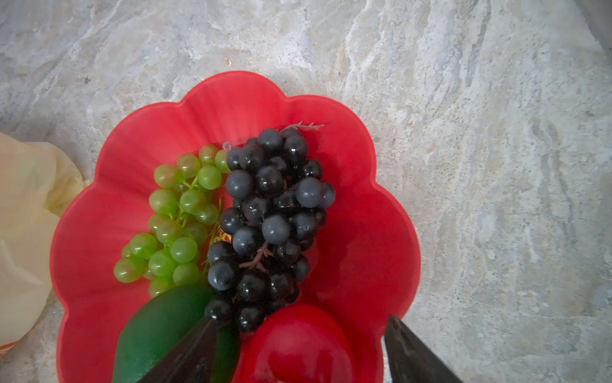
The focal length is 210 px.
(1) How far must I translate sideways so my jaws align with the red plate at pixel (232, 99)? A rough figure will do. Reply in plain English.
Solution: Taken left-right from the claw, the red plate at pixel (232, 99) is located 0.06 m left.
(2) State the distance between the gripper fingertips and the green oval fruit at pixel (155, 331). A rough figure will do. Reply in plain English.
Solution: From the end effector fingertips to the green oval fruit at pixel (155, 331) it is 0.08 m.
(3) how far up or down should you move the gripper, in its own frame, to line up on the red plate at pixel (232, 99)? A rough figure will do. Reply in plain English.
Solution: In the wrist camera image, the vertical offset of the red plate at pixel (232, 99) from the gripper's pointing line is 0.08 m up.
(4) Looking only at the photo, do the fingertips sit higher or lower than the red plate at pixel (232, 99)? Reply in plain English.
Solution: The fingertips are lower in the photo.
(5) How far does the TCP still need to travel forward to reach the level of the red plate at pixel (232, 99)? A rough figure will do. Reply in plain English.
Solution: Projected onto the approach axis, the distance from the fingertips to the red plate at pixel (232, 99) comes to 0.13 m.
